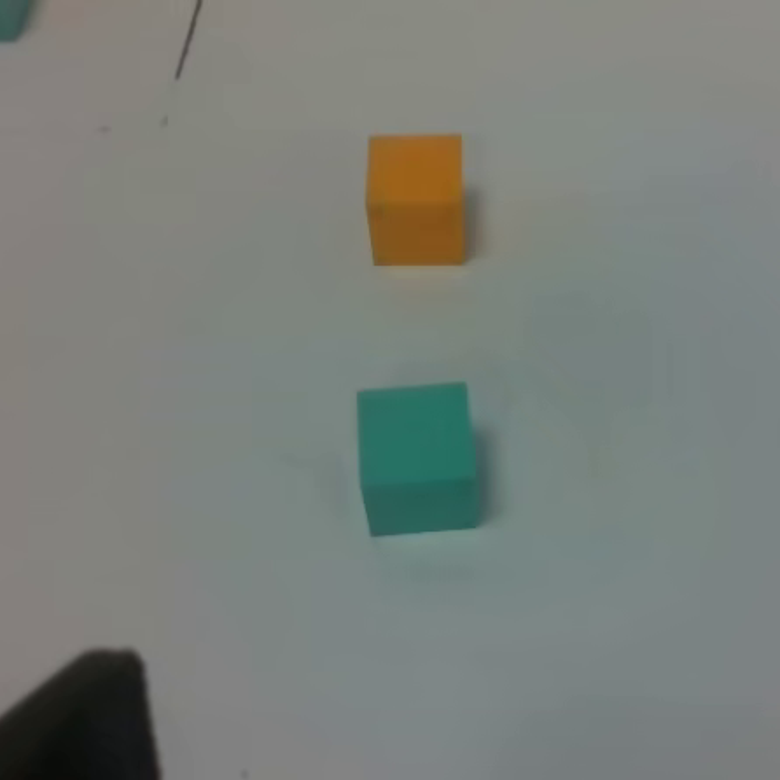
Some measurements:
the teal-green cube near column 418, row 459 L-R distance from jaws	0.016 m left
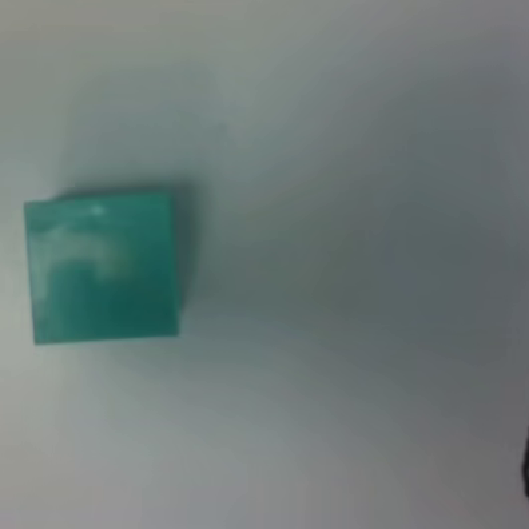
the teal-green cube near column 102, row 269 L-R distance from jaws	0.016 m left
